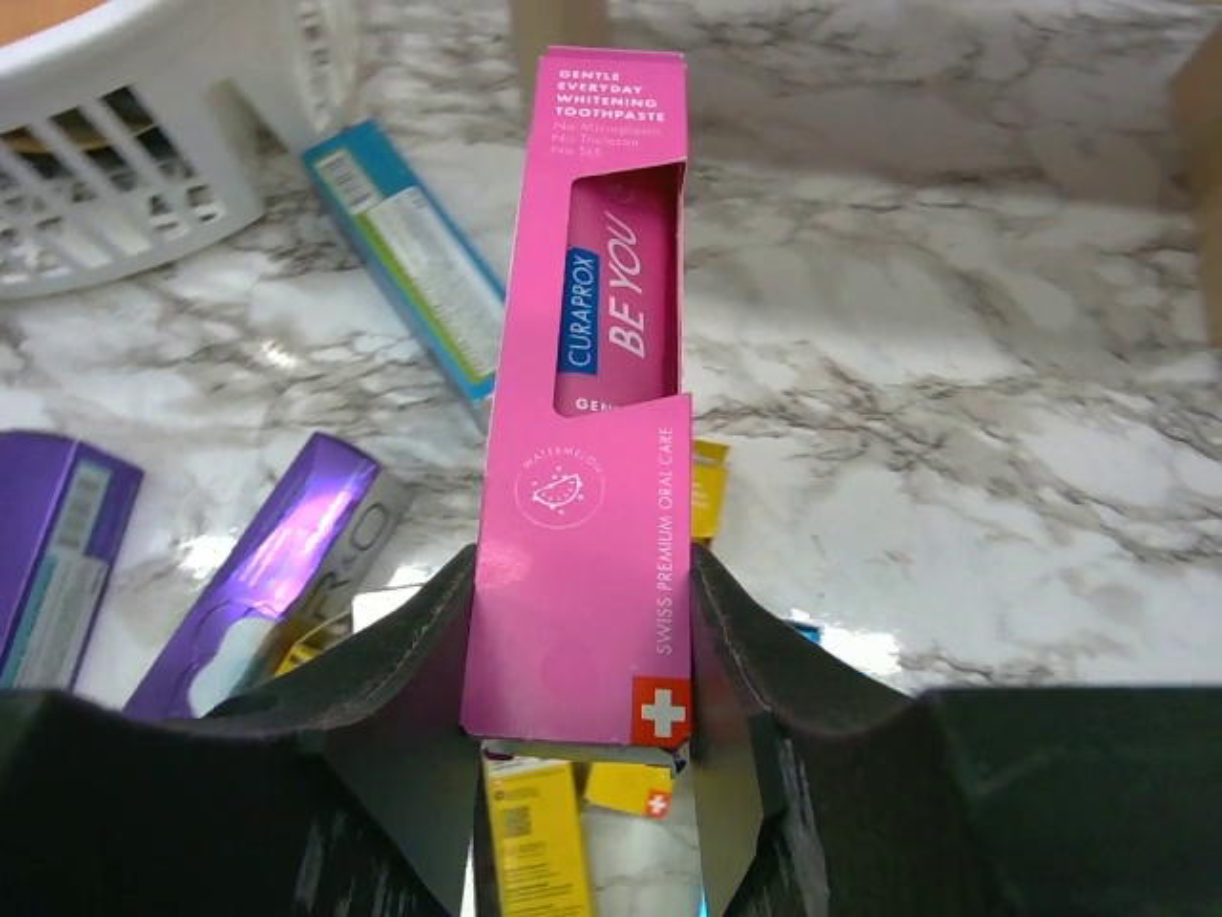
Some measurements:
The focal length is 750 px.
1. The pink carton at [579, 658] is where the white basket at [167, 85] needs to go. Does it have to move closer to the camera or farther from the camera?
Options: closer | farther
closer
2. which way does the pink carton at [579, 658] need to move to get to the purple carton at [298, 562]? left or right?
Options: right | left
left
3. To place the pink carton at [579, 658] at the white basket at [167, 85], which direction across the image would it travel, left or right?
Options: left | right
left
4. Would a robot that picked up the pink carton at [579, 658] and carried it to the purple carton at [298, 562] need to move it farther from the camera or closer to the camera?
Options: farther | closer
farther
